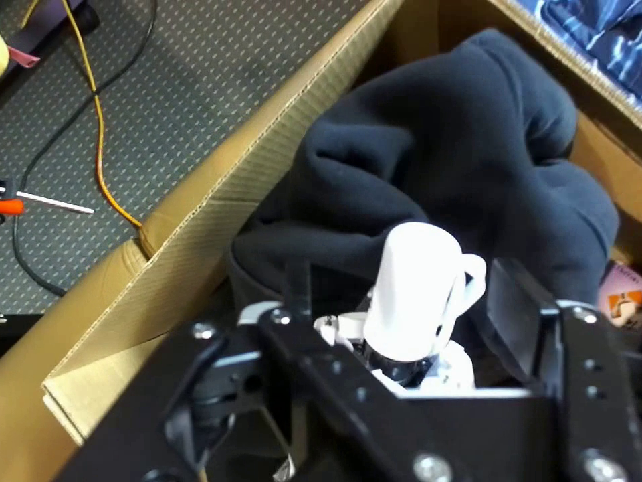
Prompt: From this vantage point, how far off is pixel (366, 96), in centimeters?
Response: 27.6 cm

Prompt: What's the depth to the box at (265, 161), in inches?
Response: 13.8 in

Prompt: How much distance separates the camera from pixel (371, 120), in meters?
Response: 0.274 m

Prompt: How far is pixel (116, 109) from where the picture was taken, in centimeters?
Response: 128.4 cm

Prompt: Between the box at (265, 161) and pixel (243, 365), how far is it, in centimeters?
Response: 25.2 cm

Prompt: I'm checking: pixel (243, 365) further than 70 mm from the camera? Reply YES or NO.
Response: YES

